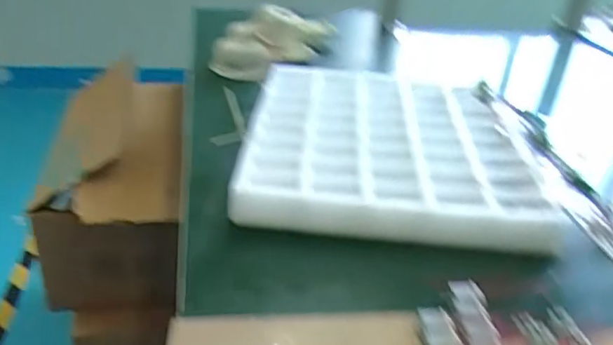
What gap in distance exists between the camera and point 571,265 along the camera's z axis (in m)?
0.521

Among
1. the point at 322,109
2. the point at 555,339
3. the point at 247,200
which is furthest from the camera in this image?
the point at 322,109

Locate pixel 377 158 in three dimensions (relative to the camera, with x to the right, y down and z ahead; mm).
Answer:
(73, -14, 568)

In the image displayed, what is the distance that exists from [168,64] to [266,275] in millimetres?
1633

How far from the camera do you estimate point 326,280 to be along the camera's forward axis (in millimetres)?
476

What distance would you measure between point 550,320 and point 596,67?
106.9 cm

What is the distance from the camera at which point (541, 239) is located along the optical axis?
51.2cm

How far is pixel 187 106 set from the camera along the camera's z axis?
3.134 ft

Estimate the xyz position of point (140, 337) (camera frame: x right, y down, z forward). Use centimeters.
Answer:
(-33.5, 33.3, 111.6)

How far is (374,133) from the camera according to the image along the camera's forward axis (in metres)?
0.614

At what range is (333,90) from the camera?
2.368 ft

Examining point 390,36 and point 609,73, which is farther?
point 609,73

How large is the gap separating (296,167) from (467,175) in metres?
0.172

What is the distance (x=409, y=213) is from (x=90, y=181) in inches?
26.11

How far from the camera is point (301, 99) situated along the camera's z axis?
27.51 inches

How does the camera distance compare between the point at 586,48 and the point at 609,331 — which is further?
the point at 586,48

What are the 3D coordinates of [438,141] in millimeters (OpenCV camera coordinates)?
(148, -35, 621)

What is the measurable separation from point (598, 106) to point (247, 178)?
1182 millimetres

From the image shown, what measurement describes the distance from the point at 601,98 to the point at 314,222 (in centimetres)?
115.2

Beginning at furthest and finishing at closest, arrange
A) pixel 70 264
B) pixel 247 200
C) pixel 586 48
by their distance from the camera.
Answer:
pixel 586 48, pixel 70 264, pixel 247 200

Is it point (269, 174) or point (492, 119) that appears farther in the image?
point (492, 119)

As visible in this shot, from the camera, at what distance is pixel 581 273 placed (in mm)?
522

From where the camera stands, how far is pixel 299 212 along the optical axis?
50.9 centimetres
